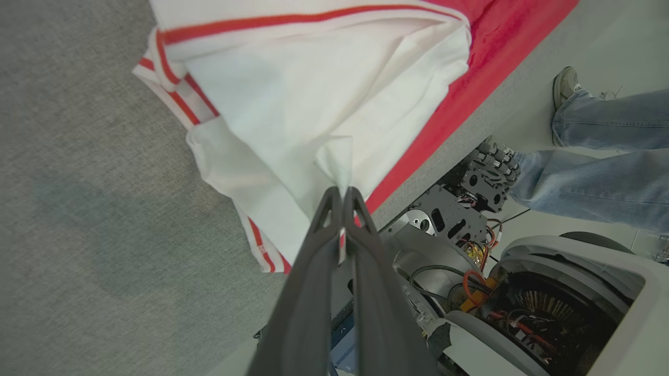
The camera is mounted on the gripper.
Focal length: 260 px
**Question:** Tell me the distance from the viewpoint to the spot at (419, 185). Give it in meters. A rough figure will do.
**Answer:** 0.24 meters

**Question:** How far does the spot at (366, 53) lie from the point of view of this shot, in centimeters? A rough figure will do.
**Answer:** 14 centimeters

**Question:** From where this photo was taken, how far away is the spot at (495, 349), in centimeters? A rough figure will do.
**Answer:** 22 centimeters

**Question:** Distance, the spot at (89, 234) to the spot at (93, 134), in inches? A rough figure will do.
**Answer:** 2 inches

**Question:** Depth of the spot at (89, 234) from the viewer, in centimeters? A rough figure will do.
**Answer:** 13 centimeters

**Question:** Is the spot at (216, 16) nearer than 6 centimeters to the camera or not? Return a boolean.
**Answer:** false

